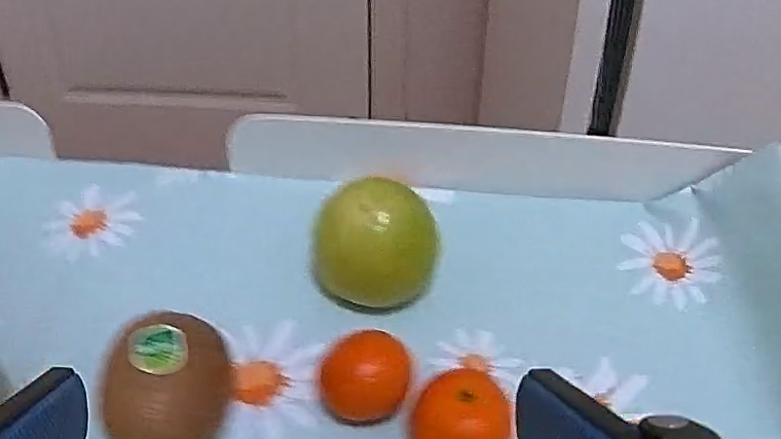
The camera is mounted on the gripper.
Which item is narrower across in real life, the orange at pixel column 364, row 370 or the green apple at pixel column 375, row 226?

the orange

The kiwi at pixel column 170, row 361 is where the orange at pixel column 364, row 370 has to end up. Which way does it move, left or right?

left

In which horizontal direction must the light blue daisy cloth at pixel column 689, row 300 be translated to be centred in the frame?

left

Taking the light blue daisy cloth at pixel column 689, row 300 as the starting point, is the green apple up or down in the frame?

up

To get to the orange at pixel column 364, row 370, does the light blue daisy cloth at pixel column 689, row 300 need to travel up or down in the frame?

down

